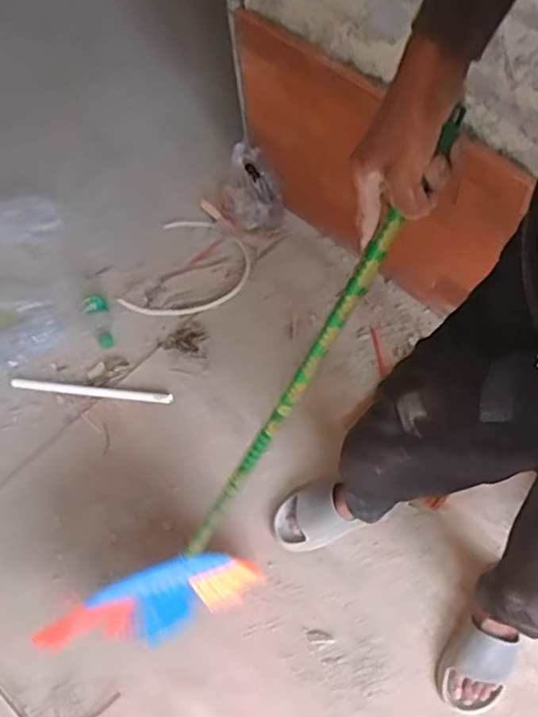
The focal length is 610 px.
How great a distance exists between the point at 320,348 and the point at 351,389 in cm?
71.3

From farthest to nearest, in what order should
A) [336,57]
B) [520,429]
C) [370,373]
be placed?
[370,373], [336,57], [520,429]

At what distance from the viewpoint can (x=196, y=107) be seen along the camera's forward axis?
1.784 m

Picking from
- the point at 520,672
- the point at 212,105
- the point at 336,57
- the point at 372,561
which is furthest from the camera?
the point at 212,105

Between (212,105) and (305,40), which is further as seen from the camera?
(212,105)

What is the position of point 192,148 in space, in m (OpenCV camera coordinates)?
(-0.193, -0.541, 1.808)

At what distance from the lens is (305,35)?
1.260 m

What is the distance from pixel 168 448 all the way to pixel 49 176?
1.030m

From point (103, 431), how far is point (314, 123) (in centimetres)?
77.8

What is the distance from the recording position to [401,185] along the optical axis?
20.39 inches

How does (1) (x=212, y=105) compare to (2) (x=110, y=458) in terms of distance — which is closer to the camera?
(2) (x=110, y=458)

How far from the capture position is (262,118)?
1438 millimetres

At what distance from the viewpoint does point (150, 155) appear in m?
1.768

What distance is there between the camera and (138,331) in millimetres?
1449

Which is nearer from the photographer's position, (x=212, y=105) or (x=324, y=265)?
(x=324, y=265)

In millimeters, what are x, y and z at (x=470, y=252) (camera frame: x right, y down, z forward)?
(414, -203, 1268)

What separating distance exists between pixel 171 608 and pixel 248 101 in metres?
1.053

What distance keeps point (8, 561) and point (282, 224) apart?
96.2cm

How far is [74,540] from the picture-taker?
3.851 feet

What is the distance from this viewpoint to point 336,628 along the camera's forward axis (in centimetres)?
105.4

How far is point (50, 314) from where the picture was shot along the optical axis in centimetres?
144.3

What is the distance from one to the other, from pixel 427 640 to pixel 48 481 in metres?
0.808

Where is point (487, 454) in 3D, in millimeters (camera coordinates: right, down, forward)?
(191, 86, 510)
